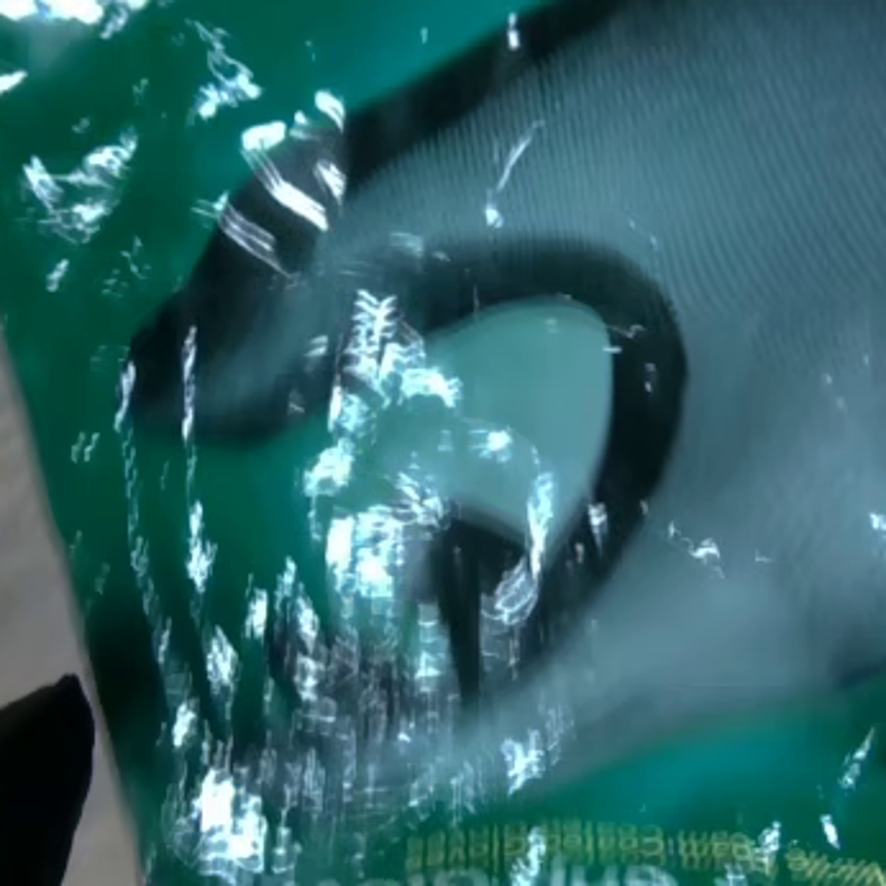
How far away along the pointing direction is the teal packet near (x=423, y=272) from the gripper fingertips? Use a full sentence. The teal packet near (x=423, y=272) lies ahead of the gripper tips, along the gripper axis, by 1.4 centimetres.
